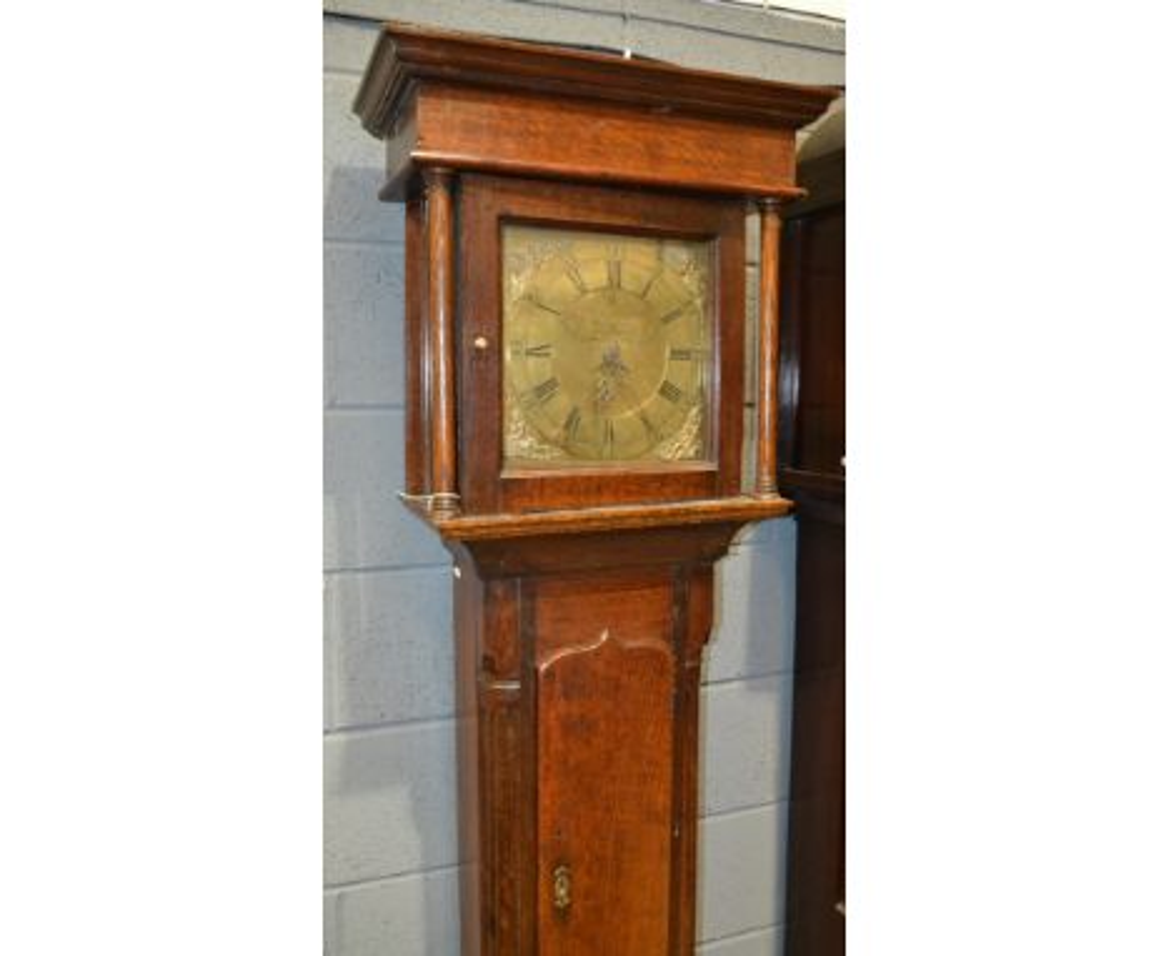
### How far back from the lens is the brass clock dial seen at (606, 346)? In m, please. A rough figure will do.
1.5m

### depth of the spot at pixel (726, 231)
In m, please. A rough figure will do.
1.5m

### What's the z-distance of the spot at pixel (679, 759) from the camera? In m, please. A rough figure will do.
1.6m

